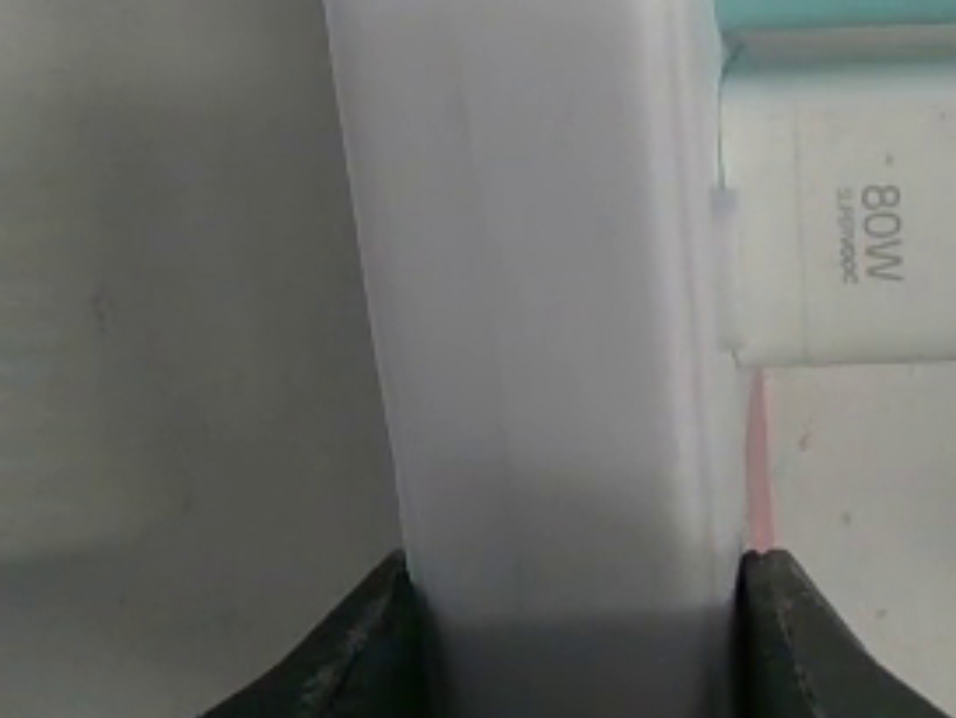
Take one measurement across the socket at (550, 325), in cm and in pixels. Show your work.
True size ~ 2.9 cm
Edges: (377, 341), (715, 311)
Size in pixels = sqrt((715 - 377)**2 + (341 - 311)**2) = 339 px
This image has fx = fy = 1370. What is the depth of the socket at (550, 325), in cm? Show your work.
Distance from the camera = focal length * true size / size in pixels = 1370 * 2.9 / 339 = 11.7 cm
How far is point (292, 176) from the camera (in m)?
0.166
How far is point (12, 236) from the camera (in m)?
0.147
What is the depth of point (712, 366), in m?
0.124
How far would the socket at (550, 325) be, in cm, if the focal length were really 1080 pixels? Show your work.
Distance from the camera = focal length * true size / size in pixels = 1080 * 2.9 / 339 = 9.2 cm
